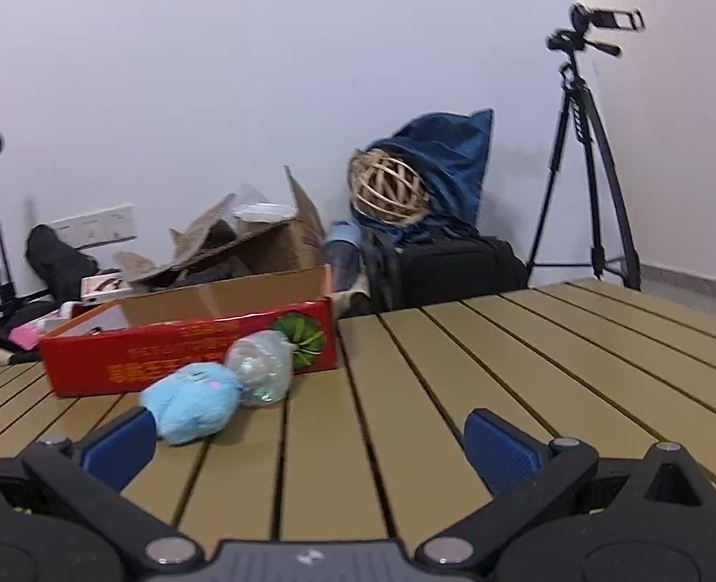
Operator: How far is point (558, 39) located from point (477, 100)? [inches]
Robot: about 13.0 in
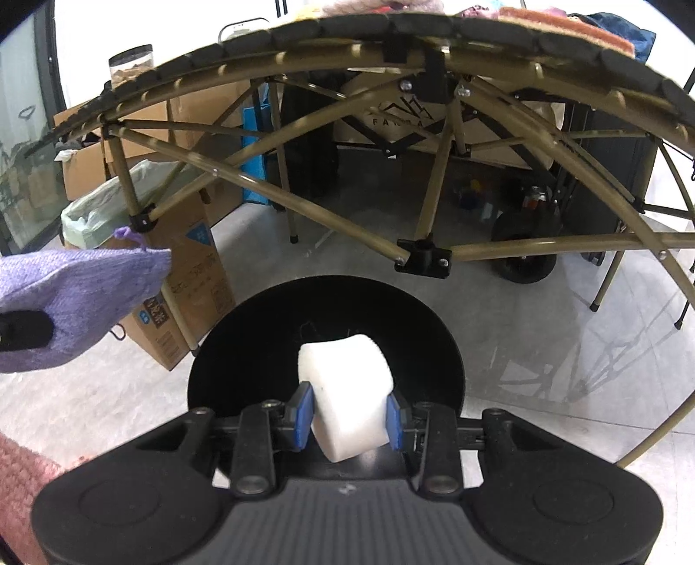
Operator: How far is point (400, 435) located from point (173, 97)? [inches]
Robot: about 13.5 in
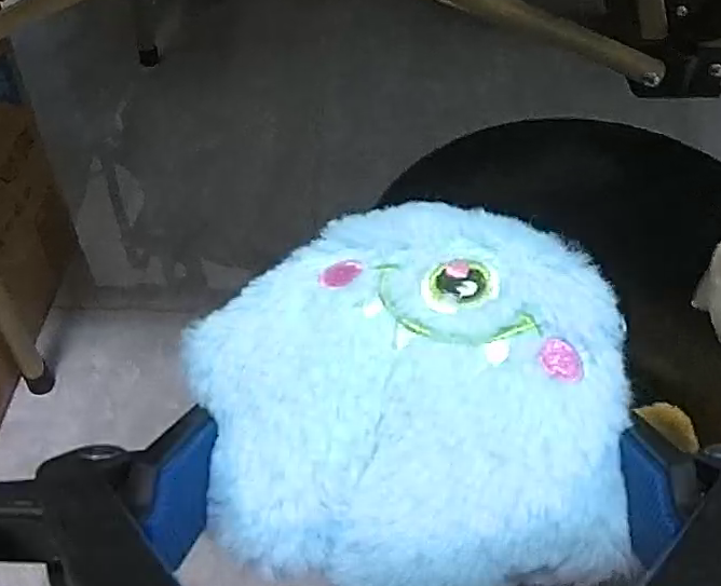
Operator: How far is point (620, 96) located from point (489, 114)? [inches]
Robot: about 6.1 in
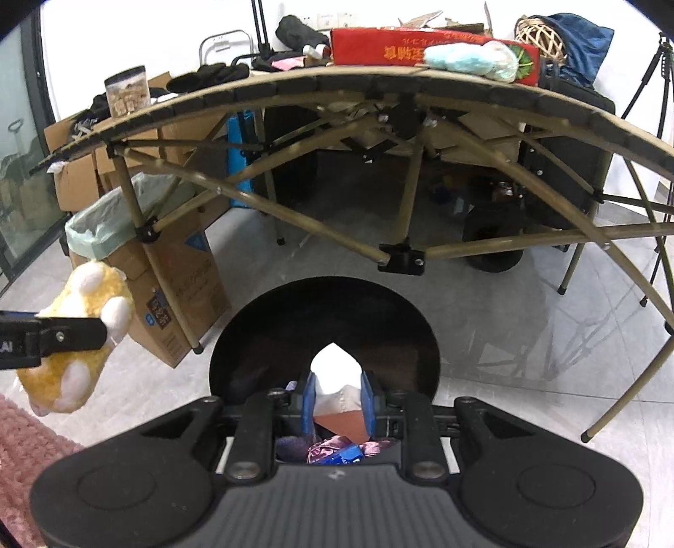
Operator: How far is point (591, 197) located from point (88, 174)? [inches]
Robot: about 67.3 in
